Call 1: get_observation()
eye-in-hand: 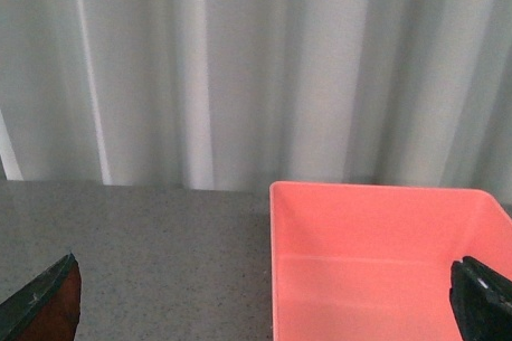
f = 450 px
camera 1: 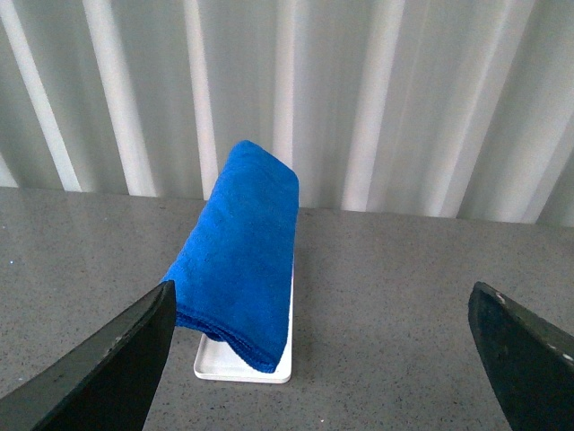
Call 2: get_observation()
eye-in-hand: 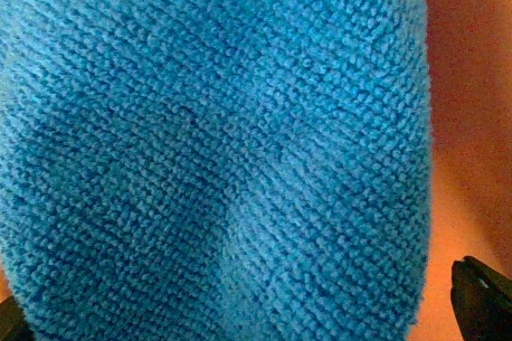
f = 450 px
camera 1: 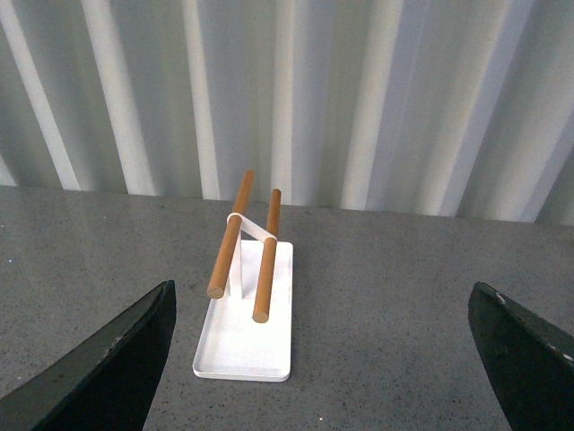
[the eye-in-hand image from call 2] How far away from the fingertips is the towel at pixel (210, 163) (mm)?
About 33 millimetres

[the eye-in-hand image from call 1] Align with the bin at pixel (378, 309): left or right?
Right

